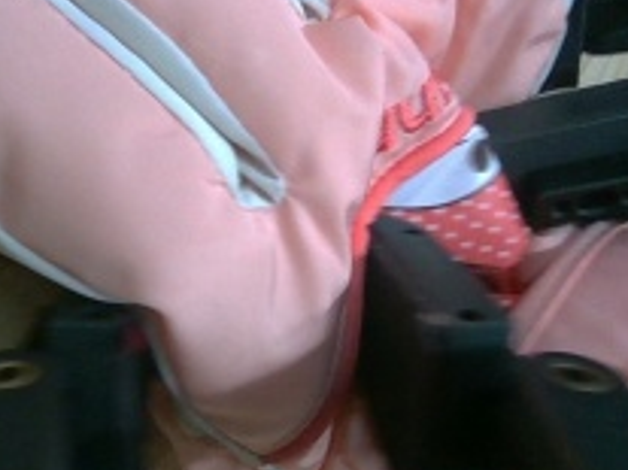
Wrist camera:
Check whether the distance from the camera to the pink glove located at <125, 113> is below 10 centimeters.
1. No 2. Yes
2.
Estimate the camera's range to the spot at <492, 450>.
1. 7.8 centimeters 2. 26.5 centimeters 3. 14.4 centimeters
1.
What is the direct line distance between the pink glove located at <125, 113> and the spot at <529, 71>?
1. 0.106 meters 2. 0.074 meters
2.
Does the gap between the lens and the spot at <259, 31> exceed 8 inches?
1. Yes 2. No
2.
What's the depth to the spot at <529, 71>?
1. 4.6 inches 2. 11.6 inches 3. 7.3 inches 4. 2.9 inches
1.
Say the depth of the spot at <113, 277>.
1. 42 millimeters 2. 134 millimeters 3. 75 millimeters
3.
